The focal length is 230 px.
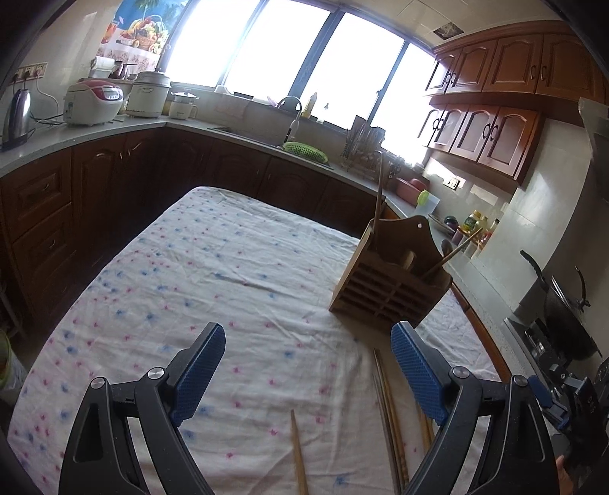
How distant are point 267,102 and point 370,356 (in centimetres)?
199.8

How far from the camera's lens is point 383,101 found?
1.716 metres

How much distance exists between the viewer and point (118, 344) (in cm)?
19.1

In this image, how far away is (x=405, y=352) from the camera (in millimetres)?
92

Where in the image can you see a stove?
(521, 335)

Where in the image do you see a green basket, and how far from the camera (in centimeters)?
(305, 150), 142.5 centimeters

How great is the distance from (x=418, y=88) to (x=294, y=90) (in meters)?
1.196

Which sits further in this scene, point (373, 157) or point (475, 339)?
point (373, 157)

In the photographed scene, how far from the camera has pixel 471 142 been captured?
3.647 ft

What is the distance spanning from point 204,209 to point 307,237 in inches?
10.18

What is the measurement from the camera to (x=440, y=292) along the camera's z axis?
336 millimetres

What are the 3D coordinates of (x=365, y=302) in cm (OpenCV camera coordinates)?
(9.7, 6.8, 37.7)

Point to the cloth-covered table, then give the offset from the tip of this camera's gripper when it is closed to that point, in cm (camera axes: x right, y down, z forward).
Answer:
(213,274), offset (-14.5, -1.4, 22.1)

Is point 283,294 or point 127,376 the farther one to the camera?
point 283,294

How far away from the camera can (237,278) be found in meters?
0.367

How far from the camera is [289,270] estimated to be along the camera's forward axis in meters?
0.446

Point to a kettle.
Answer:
(15, 114)

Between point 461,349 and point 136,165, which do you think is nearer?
point 461,349

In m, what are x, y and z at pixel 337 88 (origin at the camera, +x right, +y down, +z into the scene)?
(0.273, -1.509, 1.638)

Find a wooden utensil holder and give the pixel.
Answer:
(392,274)

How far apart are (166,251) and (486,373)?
2.405 ft

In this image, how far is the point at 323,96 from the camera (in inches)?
66.07
